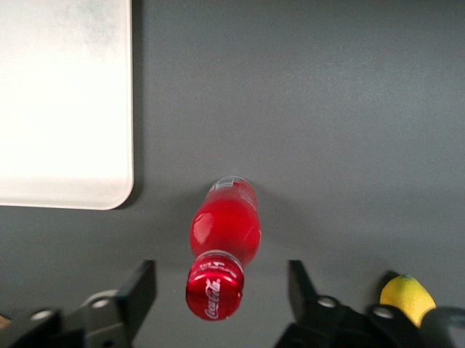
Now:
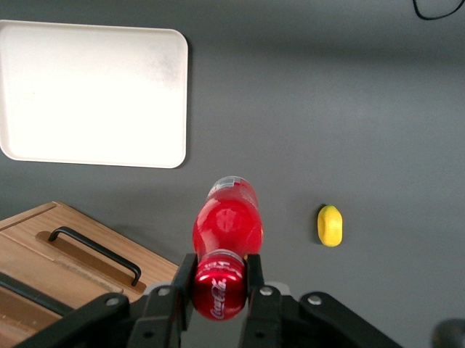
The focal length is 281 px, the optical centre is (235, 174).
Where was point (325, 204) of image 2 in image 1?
[395, 273]
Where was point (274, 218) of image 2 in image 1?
hidden
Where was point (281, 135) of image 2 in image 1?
[314, 145]
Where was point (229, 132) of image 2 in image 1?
[216, 140]
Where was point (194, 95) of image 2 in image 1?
[147, 71]
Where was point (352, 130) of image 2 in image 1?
[450, 135]
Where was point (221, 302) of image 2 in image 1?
moved
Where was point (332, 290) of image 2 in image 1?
out of view
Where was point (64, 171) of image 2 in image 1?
out of view
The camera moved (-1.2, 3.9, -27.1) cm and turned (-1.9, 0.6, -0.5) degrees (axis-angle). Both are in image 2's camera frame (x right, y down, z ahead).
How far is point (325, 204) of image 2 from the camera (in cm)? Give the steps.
Match in image 1: (395, 273)
Lens distortion: small
Corrected for the turn = (395, 273) rotated by (1.9, -0.6, 0.5) degrees = (389, 263)
Disparity in x = 389 - 325 = 64 px
Pixels from centre = 389 - 235 = 154 px
Depth = (focal length * move right - pixels from centre * move ahead) / disparity = (281 * (-1.2) - 154 * (-27.1)) / 64 = (-337.2 - (-4173.4)) / 64 = 3836.2 / 64 = 59.9 cm
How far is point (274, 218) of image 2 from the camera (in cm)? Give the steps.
Match in image 1: hidden, so can't triangulate
Estimated depth: about 60.2 cm
